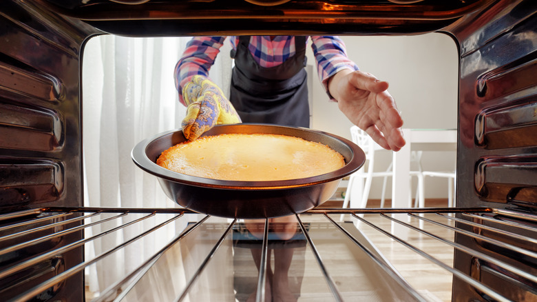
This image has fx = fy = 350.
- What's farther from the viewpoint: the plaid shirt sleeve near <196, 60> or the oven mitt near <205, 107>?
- the plaid shirt sleeve
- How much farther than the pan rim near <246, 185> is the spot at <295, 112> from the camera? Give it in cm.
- ~93.2 centimetres
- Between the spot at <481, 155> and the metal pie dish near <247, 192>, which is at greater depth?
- the spot at <481, 155>
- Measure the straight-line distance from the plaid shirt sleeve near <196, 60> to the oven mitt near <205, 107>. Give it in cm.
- ~48.7 centimetres
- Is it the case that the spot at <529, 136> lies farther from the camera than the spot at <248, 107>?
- no
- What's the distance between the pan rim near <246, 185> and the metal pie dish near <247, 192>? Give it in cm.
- ~0.8 centimetres
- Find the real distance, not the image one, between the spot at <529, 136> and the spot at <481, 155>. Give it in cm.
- ~6.8 centimetres
